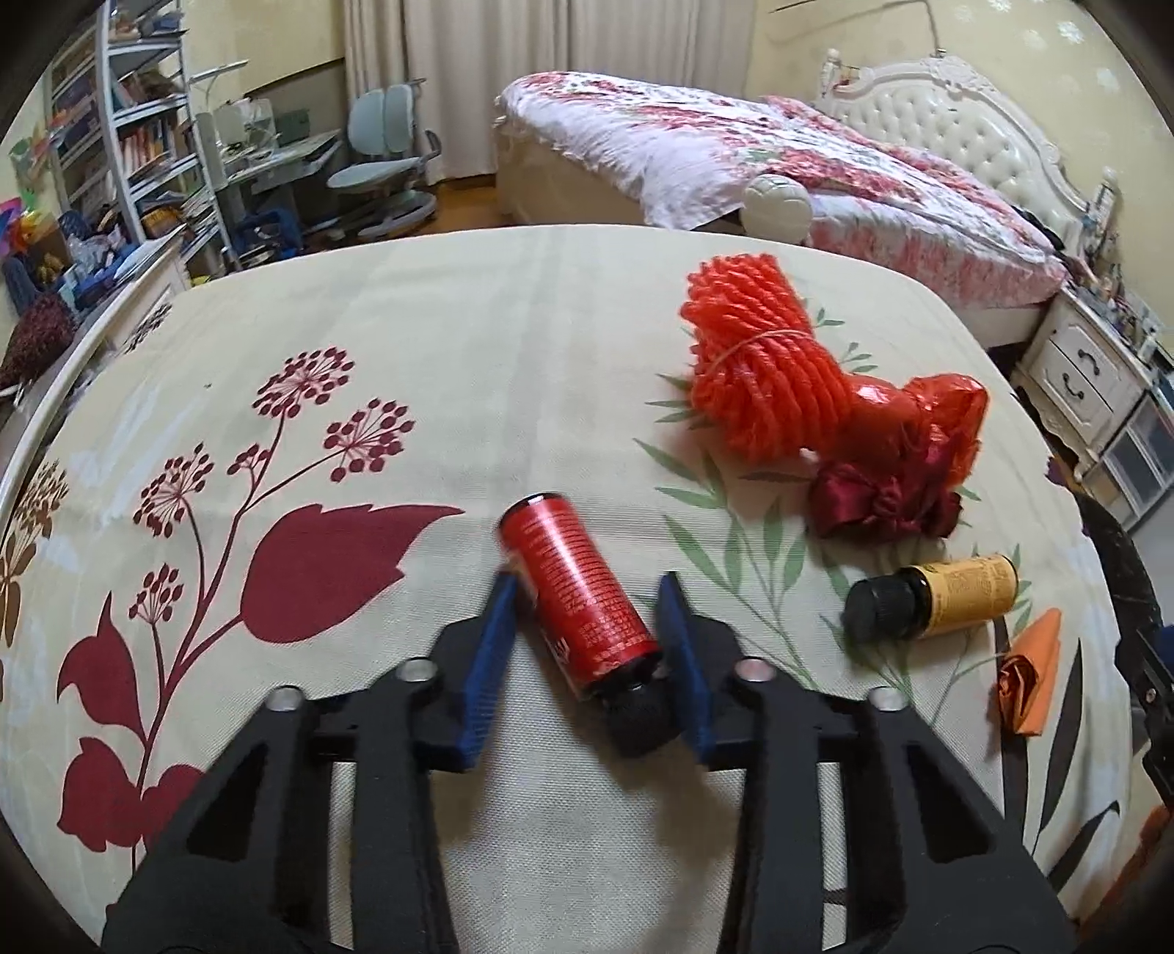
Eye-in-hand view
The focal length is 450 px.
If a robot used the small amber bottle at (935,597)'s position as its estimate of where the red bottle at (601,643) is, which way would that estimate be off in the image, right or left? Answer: right
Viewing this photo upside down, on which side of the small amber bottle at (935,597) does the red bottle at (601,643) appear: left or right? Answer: right
